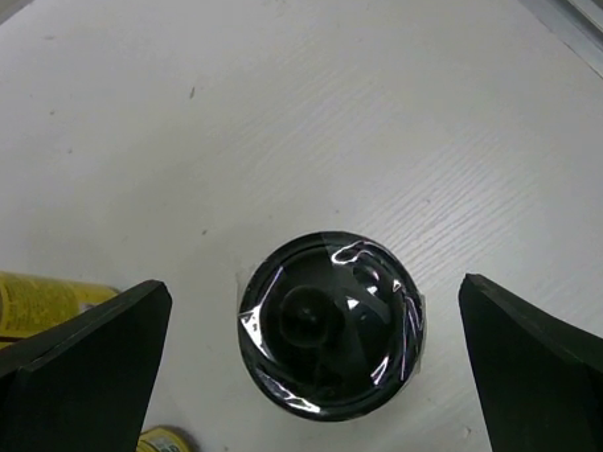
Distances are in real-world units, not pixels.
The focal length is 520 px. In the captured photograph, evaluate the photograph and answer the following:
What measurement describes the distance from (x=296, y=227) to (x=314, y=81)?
3.59 inches

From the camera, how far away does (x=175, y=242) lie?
0.306m

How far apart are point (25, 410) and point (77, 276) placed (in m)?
0.248

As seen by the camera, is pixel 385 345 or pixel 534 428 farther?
pixel 385 345

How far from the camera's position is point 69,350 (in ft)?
0.313

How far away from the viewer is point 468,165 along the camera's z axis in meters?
0.283

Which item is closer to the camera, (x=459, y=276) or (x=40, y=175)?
(x=459, y=276)

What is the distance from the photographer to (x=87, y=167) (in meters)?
0.329

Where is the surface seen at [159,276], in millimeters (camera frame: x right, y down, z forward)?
(-81, 29, 303)

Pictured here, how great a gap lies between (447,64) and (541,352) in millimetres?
245

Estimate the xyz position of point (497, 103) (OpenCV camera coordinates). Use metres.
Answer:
(0.112, -0.070, 0.289)

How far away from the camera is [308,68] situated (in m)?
0.316

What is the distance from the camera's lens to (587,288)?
25.7cm

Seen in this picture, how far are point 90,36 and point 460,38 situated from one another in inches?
9.52

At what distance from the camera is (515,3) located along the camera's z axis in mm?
302

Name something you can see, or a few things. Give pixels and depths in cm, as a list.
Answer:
- white black-capped bottle [331,327]: 16.4 cm

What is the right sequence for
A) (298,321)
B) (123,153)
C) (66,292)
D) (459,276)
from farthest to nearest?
(123,153) → (459,276) → (66,292) → (298,321)

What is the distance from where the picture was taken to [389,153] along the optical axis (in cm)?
29.3
